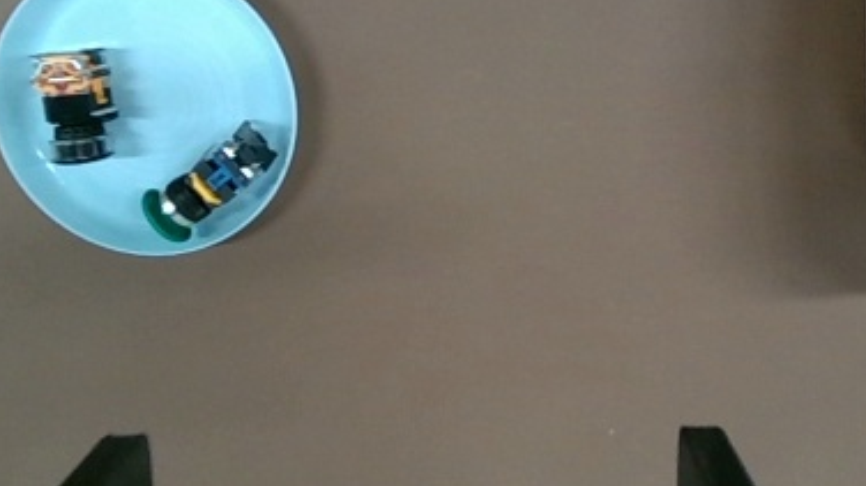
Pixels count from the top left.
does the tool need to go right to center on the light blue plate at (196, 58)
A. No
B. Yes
A
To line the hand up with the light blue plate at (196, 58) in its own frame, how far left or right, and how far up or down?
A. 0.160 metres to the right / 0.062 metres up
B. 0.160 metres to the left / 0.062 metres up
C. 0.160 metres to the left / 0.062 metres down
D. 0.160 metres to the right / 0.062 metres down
B
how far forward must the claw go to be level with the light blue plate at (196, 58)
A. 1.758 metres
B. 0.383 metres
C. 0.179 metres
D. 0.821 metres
B
